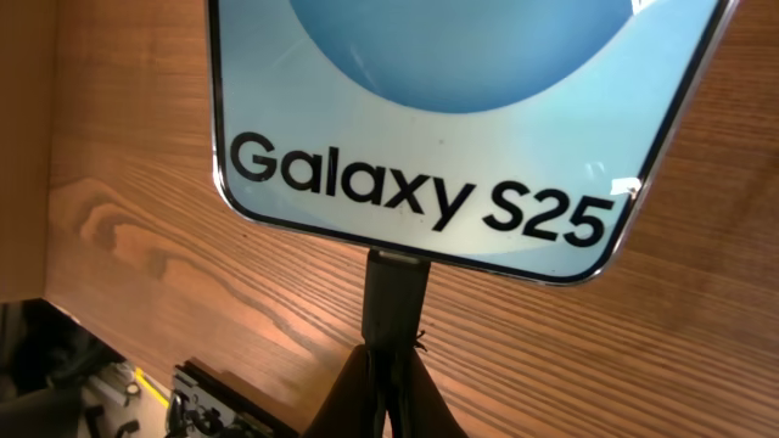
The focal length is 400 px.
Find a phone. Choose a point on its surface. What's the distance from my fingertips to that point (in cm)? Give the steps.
Where the fingertips would meet: pixel (384, 362), depth ≈ 9.5 cm
Phone: pixel (444, 129), depth ≈ 6.0 cm
Ahead = object depth − fingertip depth = 6.0 − 9.5 = -3.5 cm
Right of the fingertips ≈ 0.9 cm
Down from the fingertips ≈ -4.8 cm
Straight-line distance = √(ahead² + right² + down²) = √((-3.5)² + 0.9² + (-4.8)²) = 6.0 cm
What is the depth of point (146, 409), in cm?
211.1
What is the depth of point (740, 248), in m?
0.235
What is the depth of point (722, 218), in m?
0.238
